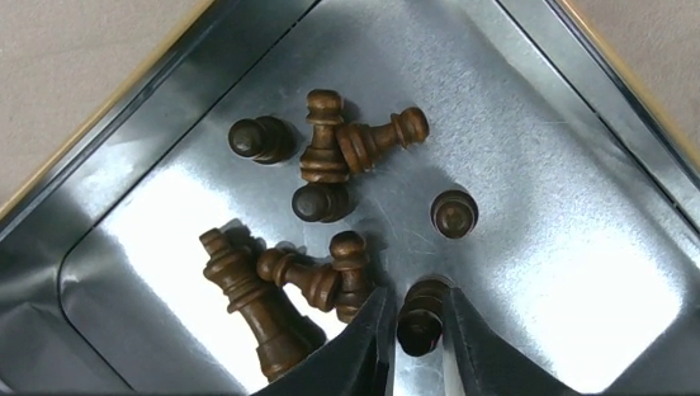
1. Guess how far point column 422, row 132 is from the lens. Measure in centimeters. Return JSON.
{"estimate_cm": 17.0}
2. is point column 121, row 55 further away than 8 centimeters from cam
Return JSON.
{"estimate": true}
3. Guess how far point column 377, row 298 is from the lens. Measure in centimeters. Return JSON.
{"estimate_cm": 13.0}
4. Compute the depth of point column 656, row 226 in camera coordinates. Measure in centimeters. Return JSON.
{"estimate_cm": 16.6}
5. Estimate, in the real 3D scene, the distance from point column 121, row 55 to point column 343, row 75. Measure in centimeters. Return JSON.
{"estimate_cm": 7.7}
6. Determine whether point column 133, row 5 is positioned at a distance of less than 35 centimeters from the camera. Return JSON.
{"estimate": true}
